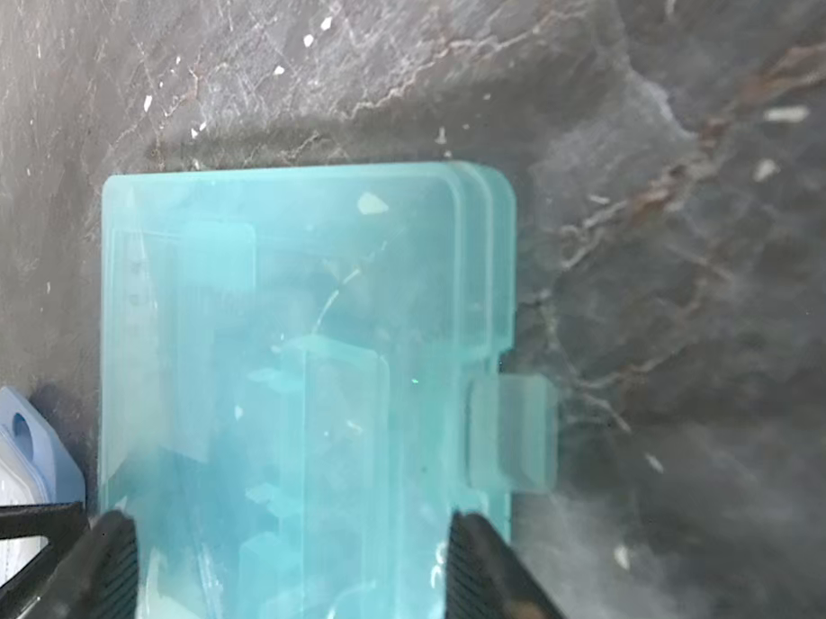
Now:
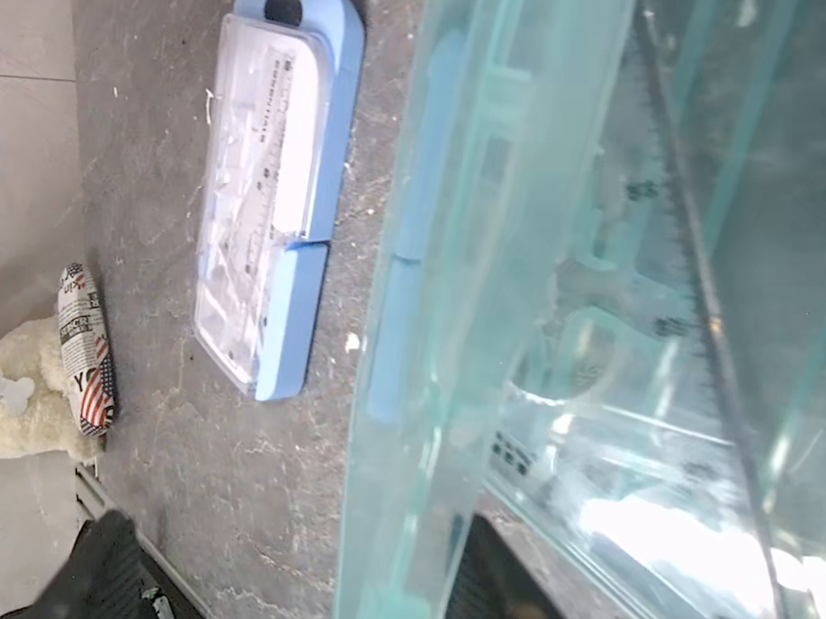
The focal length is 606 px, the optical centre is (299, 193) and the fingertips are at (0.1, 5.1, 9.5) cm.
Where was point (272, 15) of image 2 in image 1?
[17, 431]
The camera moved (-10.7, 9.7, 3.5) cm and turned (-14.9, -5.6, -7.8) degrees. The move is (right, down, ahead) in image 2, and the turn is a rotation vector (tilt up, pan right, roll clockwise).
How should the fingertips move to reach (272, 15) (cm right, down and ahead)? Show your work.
Match in image 1: (17, 431)
Lens distortion: small, but non-square pixels can throw off triangulation
Depth by eye ≈ 31.3 cm
Right of the camera ≈ -1.4 cm
Down from the camera ≈ -8.6 cm
From the fingertips = (right, down, depth) - fingertips = (-1.4, -8.6, 31.3) - (0.1, 5.1, 9.5) = (-1.5, -13.7, 21.8) cm
Between the fingers? no
